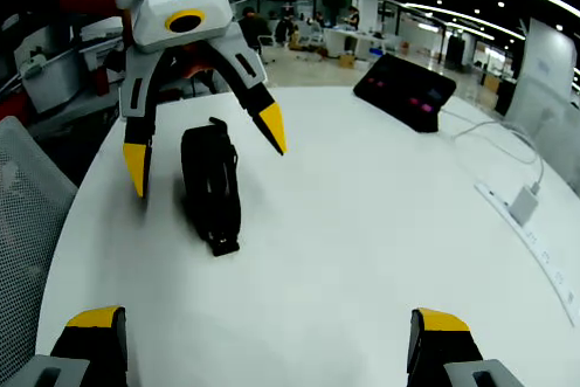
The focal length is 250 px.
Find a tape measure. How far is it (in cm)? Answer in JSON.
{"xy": [209, 184], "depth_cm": 20.0}
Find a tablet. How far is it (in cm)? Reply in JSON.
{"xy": [399, 92], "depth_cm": 44.8}
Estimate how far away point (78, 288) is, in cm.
16.8
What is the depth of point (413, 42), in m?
4.041
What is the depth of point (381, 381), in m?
0.119
